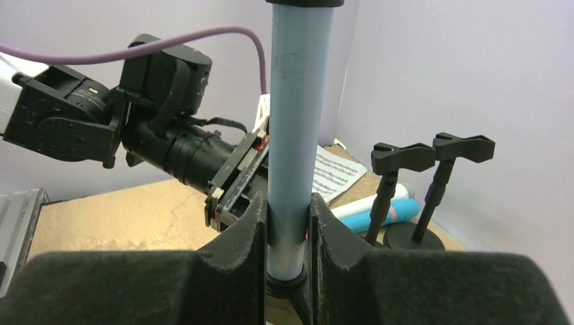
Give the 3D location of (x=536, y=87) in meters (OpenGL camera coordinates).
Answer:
(0.364, 0.119, -0.433)

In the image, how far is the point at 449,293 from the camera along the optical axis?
0.031 metres

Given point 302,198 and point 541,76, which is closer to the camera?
point 302,198

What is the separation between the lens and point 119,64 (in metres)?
0.540

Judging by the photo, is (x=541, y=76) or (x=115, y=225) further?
(x=115, y=225)

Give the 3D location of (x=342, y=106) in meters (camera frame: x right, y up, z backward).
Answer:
(0.145, 0.176, -0.851)

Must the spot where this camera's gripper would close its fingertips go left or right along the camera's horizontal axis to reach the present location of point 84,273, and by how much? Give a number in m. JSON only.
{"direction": "left", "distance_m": 0.022}

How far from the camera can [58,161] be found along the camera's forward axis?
59.1 cm

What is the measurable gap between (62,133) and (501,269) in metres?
0.307

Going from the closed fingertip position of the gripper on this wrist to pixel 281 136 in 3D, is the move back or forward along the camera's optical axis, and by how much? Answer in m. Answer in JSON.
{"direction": "back", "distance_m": 0.045}

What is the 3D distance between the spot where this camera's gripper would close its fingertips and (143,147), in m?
0.194

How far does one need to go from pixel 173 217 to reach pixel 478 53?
0.625 m

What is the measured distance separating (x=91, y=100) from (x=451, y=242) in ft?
2.026

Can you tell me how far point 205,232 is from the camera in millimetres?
542

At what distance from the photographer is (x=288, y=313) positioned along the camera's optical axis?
5.73 inches

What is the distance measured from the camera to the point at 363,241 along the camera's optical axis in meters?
0.086

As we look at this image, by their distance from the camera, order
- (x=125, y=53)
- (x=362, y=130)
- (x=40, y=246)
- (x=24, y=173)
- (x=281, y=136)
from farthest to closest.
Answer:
(x=362, y=130), (x=24, y=173), (x=40, y=246), (x=125, y=53), (x=281, y=136)

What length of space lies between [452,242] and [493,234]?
7.2cm

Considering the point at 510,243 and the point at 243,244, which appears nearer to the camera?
the point at 243,244

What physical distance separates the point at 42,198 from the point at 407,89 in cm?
79.5

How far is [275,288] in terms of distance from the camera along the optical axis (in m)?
0.143

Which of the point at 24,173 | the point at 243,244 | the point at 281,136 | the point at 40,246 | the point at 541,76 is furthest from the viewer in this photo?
the point at 24,173

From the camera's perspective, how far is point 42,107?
0.772 feet

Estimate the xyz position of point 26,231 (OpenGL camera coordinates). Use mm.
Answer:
(-468, -112, -511)

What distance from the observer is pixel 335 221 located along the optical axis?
102 millimetres

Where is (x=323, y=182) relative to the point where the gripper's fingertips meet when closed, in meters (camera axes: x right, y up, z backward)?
(0.075, -0.020, -0.543)

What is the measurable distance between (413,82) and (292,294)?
59.6cm
